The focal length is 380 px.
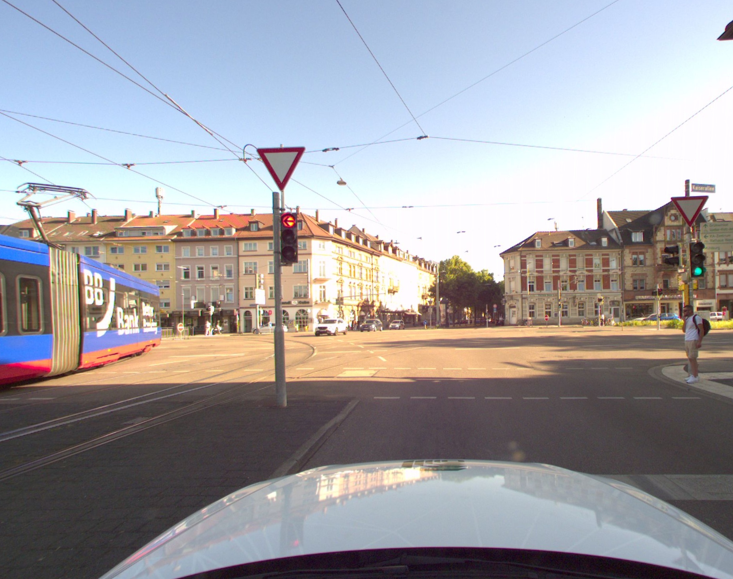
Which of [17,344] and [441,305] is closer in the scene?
[17,344]

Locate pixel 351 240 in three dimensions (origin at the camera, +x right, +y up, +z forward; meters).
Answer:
(-2.20, 8.55, 70.86)

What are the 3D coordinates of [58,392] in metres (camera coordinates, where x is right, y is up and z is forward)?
(-6.30, -2.16, 9.03)

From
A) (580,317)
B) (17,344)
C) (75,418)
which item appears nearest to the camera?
(75,418)

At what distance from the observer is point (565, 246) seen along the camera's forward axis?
177 ft

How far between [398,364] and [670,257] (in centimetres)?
765

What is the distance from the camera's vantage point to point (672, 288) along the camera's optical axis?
161 ft

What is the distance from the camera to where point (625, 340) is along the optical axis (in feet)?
59.1

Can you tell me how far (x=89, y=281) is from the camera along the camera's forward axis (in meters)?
11.9

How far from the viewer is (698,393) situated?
20.4 ft

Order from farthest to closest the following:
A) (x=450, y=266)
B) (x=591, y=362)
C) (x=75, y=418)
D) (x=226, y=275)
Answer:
(x=450, y=266), (x=226, y=275), (x=591, y=362), (x=75, y=418)

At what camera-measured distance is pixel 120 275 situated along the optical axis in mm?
14943

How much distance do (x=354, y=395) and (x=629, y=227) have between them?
62.3 metres

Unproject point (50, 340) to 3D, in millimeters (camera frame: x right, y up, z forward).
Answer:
(-7124, -1205, 10071)

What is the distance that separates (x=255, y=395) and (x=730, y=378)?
997 cm

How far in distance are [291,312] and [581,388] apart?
55.7m

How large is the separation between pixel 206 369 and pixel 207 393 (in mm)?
4464

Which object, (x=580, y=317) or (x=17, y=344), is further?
(x=580, y=317)

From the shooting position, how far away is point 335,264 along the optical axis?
6306cm

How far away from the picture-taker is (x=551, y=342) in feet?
59.6

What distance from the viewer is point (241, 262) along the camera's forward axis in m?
62.6

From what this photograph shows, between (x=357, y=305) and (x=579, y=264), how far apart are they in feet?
121

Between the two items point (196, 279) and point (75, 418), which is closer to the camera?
point (75, 418)
